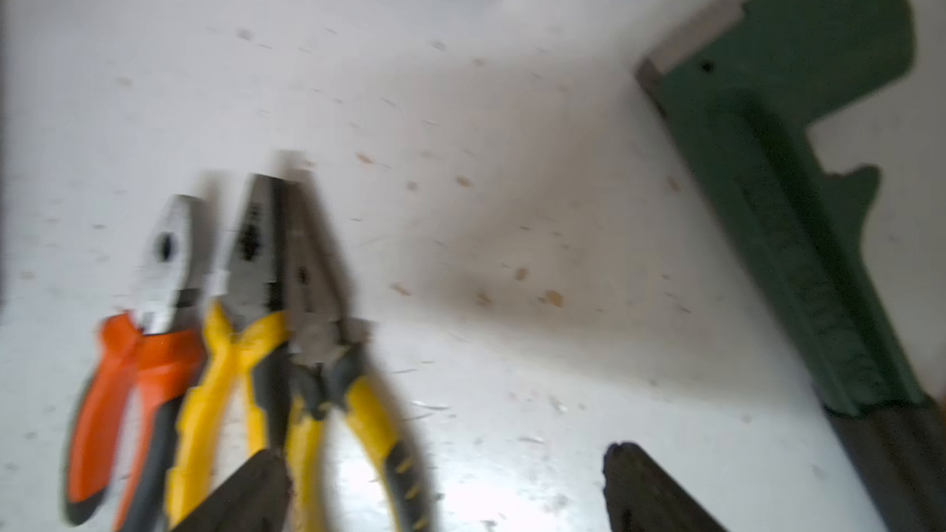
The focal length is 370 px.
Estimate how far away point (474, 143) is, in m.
0.145
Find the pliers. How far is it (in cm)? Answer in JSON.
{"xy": [150, 338], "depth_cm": 16.2}
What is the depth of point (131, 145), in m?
0.180
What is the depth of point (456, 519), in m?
0.147
